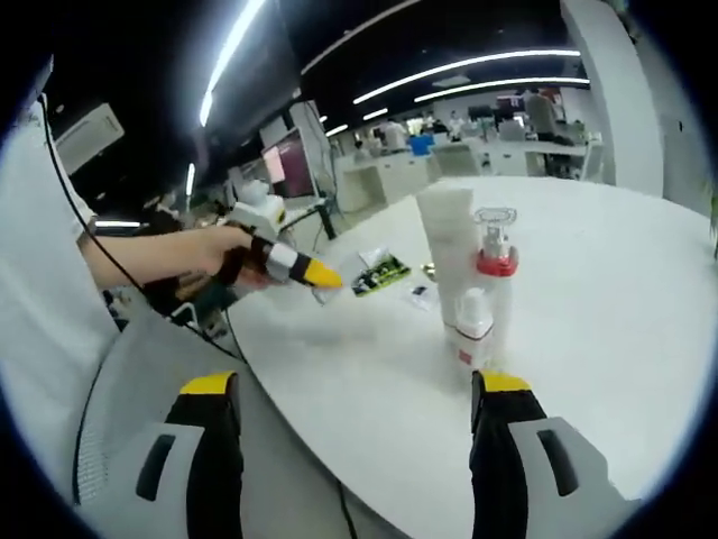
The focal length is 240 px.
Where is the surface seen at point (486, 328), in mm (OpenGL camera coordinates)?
(109, -48, -173)

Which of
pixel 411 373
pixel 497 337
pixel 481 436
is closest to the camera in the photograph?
pixel 481 436

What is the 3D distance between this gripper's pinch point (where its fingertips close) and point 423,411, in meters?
0.14

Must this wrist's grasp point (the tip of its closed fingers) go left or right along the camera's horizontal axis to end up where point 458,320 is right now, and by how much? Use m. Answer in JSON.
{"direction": "right", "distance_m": 0.076}

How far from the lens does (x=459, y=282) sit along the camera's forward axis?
222 mm

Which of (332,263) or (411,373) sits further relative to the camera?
(332,263)

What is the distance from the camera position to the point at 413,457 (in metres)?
0.17

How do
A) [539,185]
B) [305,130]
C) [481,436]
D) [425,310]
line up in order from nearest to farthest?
[481,436] → [425,310] → [305,130] → [539,185]

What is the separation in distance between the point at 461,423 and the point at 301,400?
195 mm

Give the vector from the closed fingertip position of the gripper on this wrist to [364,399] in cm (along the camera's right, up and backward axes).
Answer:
(-0.1, -9.3, -11.9)

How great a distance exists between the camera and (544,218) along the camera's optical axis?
0.46 m

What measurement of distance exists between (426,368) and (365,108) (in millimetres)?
5393

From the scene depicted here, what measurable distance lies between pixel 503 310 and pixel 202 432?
0.761 ft

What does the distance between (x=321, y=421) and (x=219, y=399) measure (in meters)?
0.20

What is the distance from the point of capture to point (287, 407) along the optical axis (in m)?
0.26

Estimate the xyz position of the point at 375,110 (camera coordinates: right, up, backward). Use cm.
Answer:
(43.2, 344.2, -428.2)

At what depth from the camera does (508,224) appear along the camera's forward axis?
15.8 cm

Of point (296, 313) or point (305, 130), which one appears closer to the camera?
point (296, 313)

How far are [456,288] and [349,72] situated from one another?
15.736 ft

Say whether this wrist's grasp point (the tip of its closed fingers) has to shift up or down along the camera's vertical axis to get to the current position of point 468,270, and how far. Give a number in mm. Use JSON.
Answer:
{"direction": "up", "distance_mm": 56}

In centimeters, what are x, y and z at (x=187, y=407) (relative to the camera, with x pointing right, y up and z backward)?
(-6.7, -5.5, -6.6)

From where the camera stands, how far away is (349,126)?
14.659 feet

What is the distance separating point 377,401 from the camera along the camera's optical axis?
0.784 feet

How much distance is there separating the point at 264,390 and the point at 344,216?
349.8 cm

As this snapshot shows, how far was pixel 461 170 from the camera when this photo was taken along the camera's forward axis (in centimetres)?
176.1

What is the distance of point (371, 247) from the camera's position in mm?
616

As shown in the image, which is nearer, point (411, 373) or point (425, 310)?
point (411, 373)
